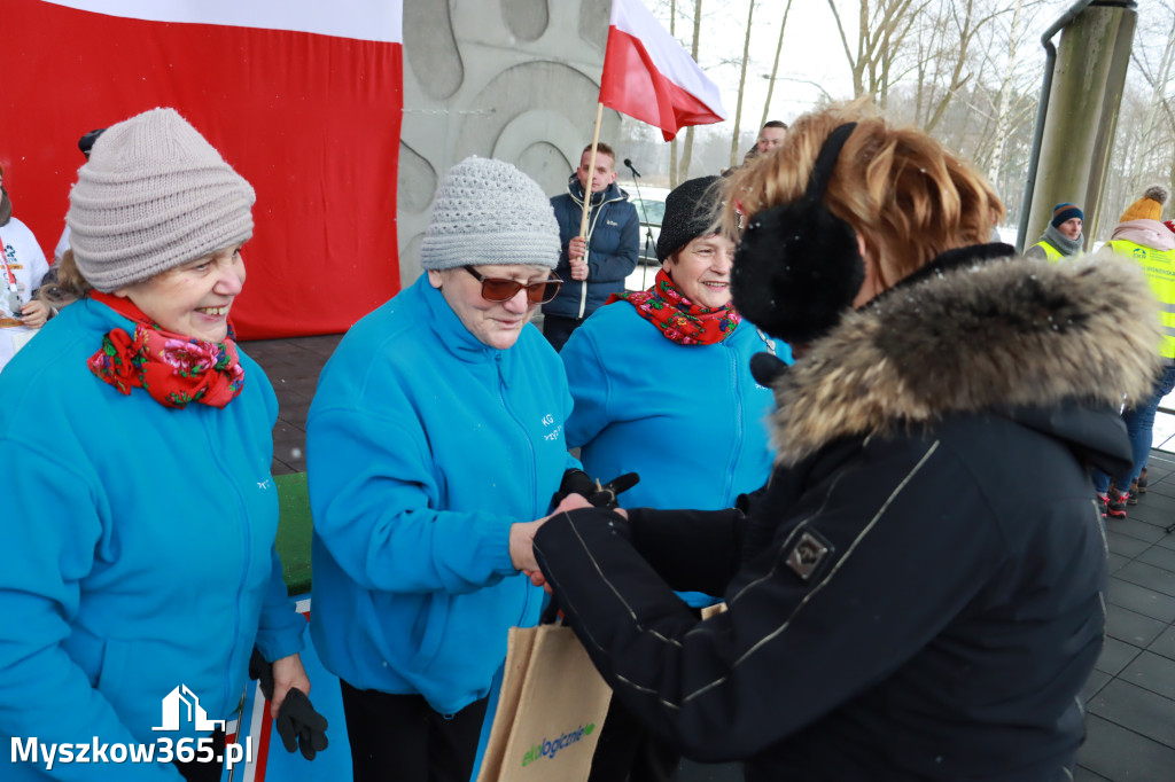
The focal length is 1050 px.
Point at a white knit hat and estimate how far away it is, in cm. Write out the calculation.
Location: (153, 202)
Edge pixels: (70, 244), (224, 162)
Size in the image = sqrt((224 - 70)^2 + (244 - 162)^2) = 174 px
Physical size ≈ 22.5 cm
Distance from the camera = focal length * physical size / size in the image = 1050 * 22.5 / 174 = 135.8 cm
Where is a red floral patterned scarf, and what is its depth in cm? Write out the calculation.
Location: (165, 361)
Edge pixels: (102, 339), (243, 388)
Size in the image = sqrt((243 - 102)^2 + (388 - 339)^2) = 149 px
Physical size ≈ 19.4 cm
Distance from the camera = focal length * physical size / size in the image = 1050 * 19.4 / 149 = 136.7 cm
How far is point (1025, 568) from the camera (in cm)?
102.6
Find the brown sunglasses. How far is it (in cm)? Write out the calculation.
Location: (514, 287)
Edge pixels: (461, 267), (558, 292)
Size in the image = sqrt((558 - 461)^2 + (292 - 267)^2) = 100 px
Physical size ≈ 14.9 cm
Distance from the camera = focal length * physical size / size in the image = 1050 * 14.9 / 100 = 156.4 cm
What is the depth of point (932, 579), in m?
1.01
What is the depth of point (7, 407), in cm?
126.9
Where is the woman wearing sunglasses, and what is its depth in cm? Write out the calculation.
Location: (438, 477)
Edge pixels: (387, 777), (490, 162)
Size in the image = sqrt((490 - 387)^2 + (777 - 162)^2) = 624 px
Physical size ≈ 93.9 cm
Distance from the camera = focal length * physical size / size in the image = 1050 * 93.9 / 624 = 158.0 cm
